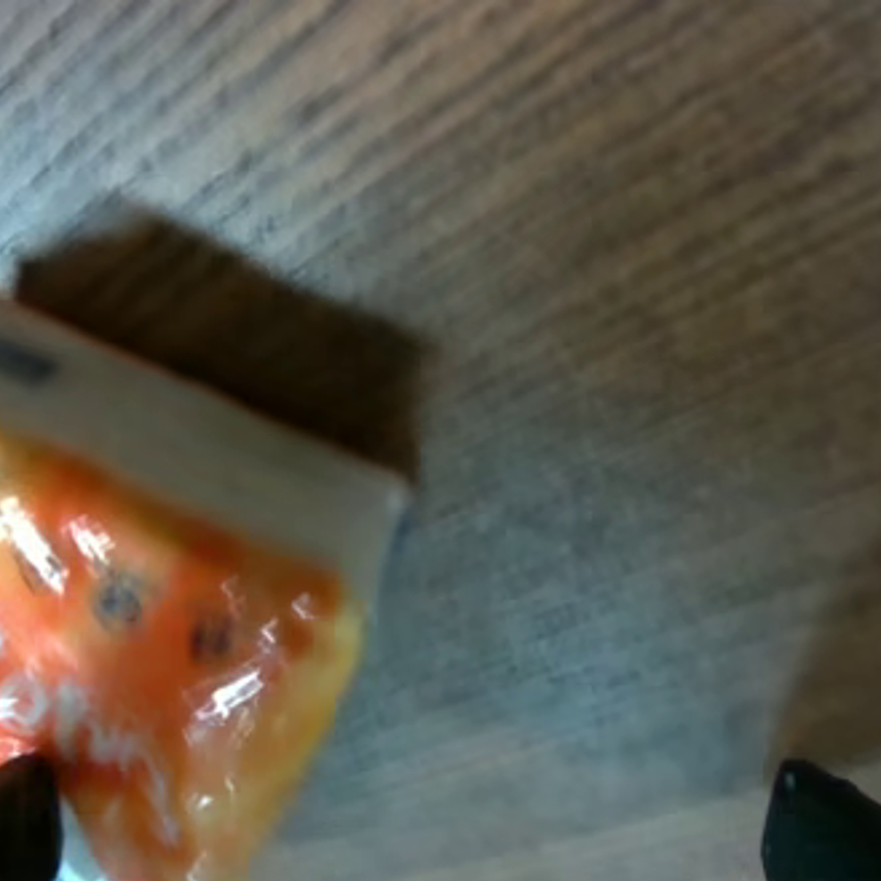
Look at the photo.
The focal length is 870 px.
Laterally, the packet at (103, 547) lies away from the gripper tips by 2.5 cm to the left.
